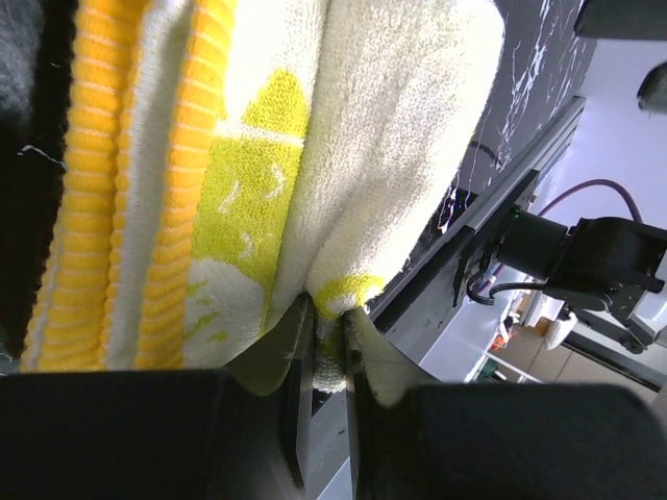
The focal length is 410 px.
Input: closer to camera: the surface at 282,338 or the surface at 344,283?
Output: The surface at 282,338
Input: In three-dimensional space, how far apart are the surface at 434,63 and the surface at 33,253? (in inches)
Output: 4.3 inches
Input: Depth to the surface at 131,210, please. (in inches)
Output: 3.6 inches
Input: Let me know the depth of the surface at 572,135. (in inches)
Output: 25.2 inches
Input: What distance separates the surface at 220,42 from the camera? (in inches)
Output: 3.5 inches
